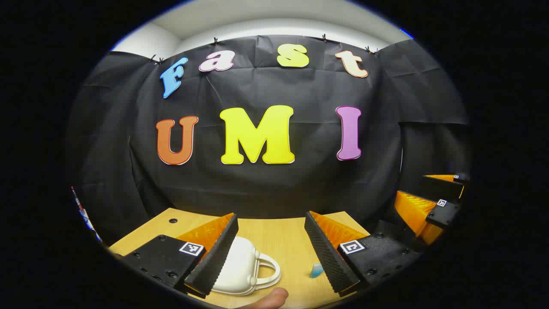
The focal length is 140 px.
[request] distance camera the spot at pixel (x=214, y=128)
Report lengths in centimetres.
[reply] 57.6 cm.
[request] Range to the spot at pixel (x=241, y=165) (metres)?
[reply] 0.580 m.
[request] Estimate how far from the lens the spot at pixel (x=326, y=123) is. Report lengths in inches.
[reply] 22.5 in.
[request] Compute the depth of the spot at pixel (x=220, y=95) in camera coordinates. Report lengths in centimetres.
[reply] 56.5 cm.
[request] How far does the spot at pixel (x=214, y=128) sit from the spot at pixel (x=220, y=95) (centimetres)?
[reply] 18.8 cm.
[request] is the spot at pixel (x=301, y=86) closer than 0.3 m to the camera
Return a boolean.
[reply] False
